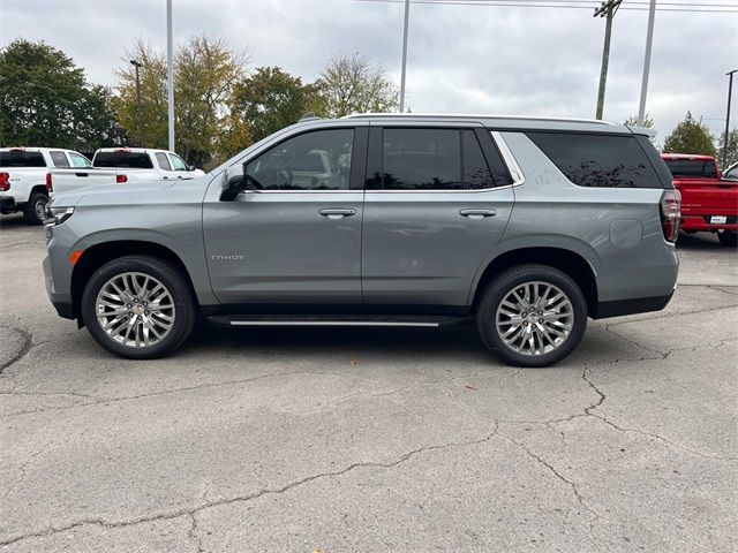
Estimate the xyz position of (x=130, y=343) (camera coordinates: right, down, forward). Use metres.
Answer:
(-1.95, 0.55, 4.51)

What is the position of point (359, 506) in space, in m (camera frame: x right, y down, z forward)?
(-0.05, 1.10, 2.62)

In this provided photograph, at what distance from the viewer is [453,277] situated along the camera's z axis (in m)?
4.39

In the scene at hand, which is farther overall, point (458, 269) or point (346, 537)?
point (458, 269)

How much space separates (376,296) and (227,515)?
7.34 feet

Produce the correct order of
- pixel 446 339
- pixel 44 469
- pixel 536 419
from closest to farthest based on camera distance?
pixel 44 469, pixel 536 419, pixel 446 339

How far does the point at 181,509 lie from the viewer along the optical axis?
8.46ft

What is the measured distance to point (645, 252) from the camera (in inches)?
173

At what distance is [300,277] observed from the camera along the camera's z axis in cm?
439

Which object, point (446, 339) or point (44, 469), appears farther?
point (446, 339)

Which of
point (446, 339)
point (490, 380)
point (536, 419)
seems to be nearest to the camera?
point (536, 419)

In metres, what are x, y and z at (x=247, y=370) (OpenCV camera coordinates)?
(-0.96, 0.74, 4.36)

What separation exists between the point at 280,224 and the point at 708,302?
5.78 meters

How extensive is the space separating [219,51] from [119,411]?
37.2 metres

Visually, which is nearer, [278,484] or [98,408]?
[278,484]

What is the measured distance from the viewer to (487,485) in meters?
2.81

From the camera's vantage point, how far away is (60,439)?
3.22 metres

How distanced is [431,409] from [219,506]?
1.57m

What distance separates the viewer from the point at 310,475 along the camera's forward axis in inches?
114

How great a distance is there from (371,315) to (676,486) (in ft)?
7.97

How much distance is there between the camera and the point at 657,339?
5.46 meters

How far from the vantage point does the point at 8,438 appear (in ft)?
10.6

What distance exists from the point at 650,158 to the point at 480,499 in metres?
3.21
